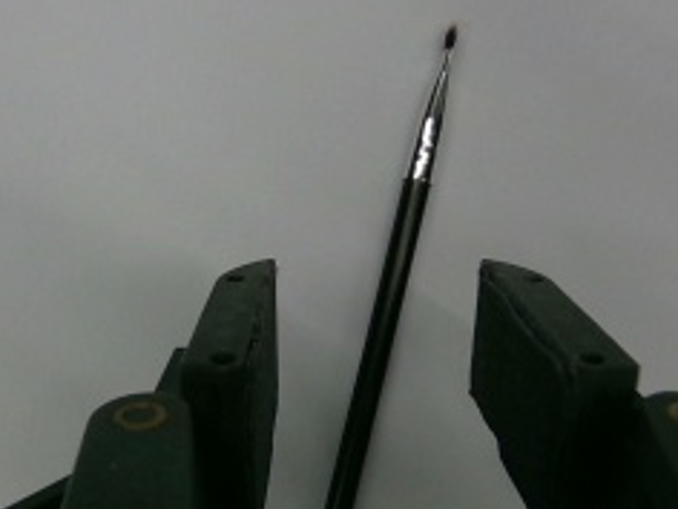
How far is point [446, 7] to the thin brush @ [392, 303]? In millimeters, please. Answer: 69 millimeters
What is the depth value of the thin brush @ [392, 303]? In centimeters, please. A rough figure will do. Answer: 14 centimeters
